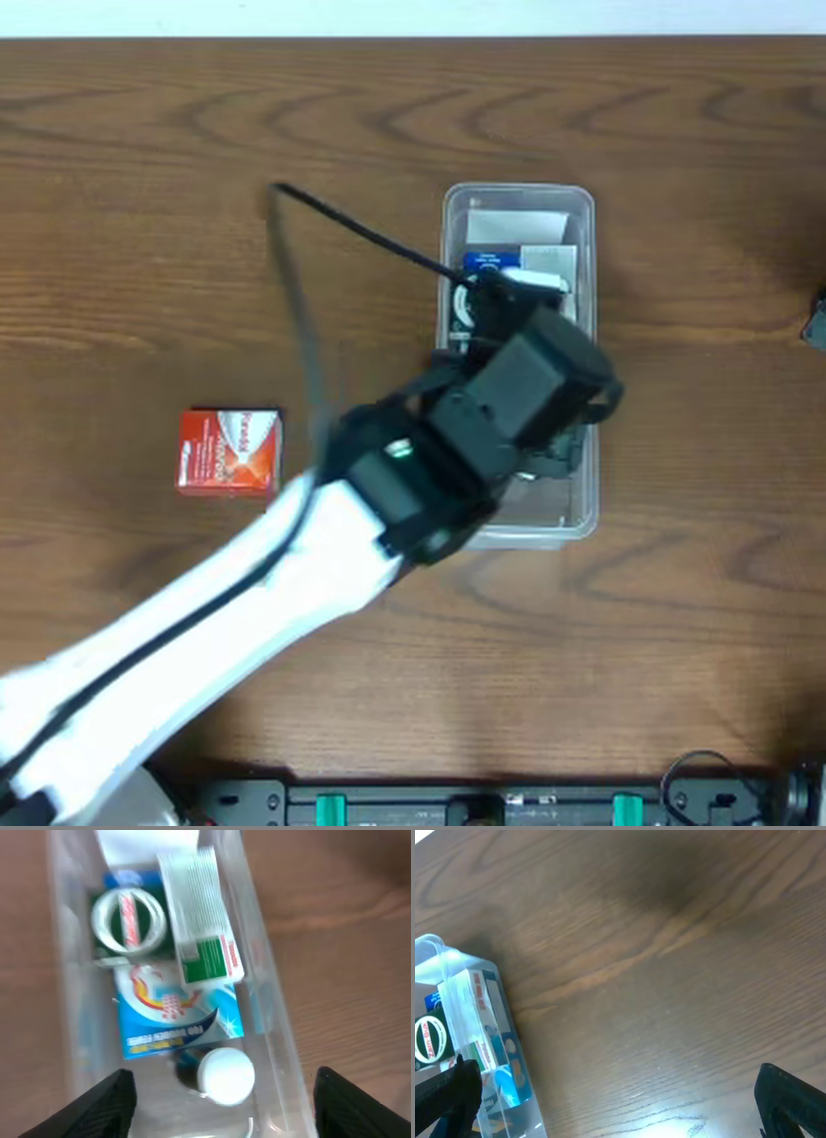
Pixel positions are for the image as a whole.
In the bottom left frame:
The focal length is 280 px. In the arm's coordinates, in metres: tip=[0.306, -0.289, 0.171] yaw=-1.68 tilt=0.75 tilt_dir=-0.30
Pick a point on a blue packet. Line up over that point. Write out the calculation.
Blue packet: pixel (179, 1018)
Where the gripper would land: (183, 1070)
Error right in the picture ≈ -0.008 m
Error up in the picture ≈ 0.043 m
Picture right, in the arm's axes = (cos(yaw), sin(yaw)) = (cos(-1.68), sin(-1.68)) = (-0.109, -0.994)
Picture up, in the arm's axes = (-sin(yaw), cos(yaw)) = (0.994, -0.109)
Move = error right × picture right + error up × picture up = -0.008 × (-0.109, -0.994) + 0.043 × (0.994, -0.109) = (0.044, 0.003) m
Goal = tip + move = (0.306, -0.289) + (0.044, 0.003) = (0.350, -0.286) m
Length of the move = √(0.044² + 0.003²) = 0.044 m
Lined up already (within 0.02 m)? 0.044 ≥ 0.02, so no
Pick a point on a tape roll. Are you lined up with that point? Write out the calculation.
Tape roll: pixel (127, 920)
Where the gripper would land: (183, 1070)
Error right in the picture ≈ -0.054 m
Error up in the picture ≈ 0.119 m
Picture right, in the arm's axes = (cos(yaw), sin(yaw)) = (cos(-1.68), sin(-1.68)) = (-0.109, -0.994)
Picture up, in the arm's axes = (-sin(yaw), cos(yaw)) = (0.994, -0.109)
Move = error right × picture right + error up × picture up = -0.054 × (-0.109, -0.994) + 0.119 × (0.994, -0.109) = (0.124, 0.041) m
Goal = tip + move = (0.306, -0.289) + (0.124, 0.041) = (0.430, -0.248) m
Length of the move = √(0.124² + 0.041²) = 0.131 m
Lined up (within 0.02 m)? 0.131 ≥ 0.02, so no
